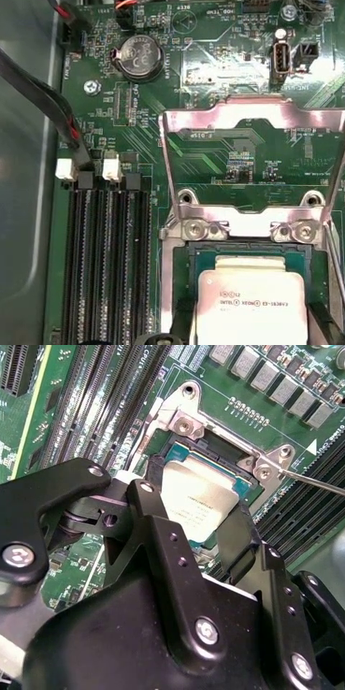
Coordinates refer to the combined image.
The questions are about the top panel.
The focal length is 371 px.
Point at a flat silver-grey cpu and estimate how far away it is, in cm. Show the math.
Pixel: (249, 307)
Endpoints: (196, 300), (305, 300)
Size in the image = 305 - 196 = 109 px
True size ≈ 4.3 cm
Depth = focal length × true size / size in the image = 371 × 4.3 / 109 = 14.6 cm
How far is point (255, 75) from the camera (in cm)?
17.3
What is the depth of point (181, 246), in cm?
16.2
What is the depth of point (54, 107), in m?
0.13
